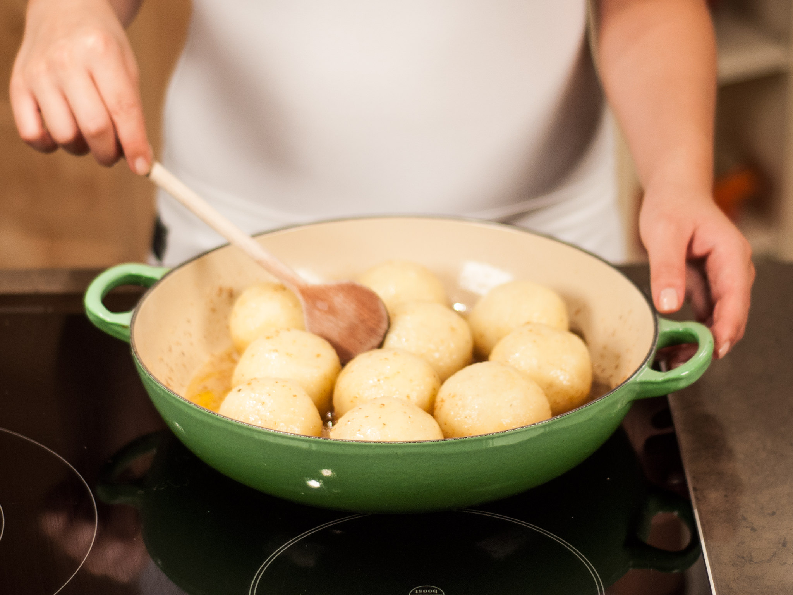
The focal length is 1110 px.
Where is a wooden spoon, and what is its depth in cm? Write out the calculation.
Pixel: (320, 301)
Endpoints: (151, 171), (381, 342)
Size in the image = √((381 - 151)² + (342 - 171)²) = 287 px
Actual size ≈ 17.8 cm
Distance = focal length · actual size / size in the image = 1110 · 17.8 / 287 = 68.8 cm
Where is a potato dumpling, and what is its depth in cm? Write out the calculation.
Pixel: (488, 401)
Endpoints: (435, 405), (545, 396)
Size in the image = √((545 - 435)² + (405 - 396)²) = 110 px
Actual size ≈ 5.9 cm
Distance = focal length · actual size / size in the image = 1110 · 5.9 / 110 = 59.5 cm
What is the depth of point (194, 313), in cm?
70.4
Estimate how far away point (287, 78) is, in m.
0.810
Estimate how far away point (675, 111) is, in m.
0.745
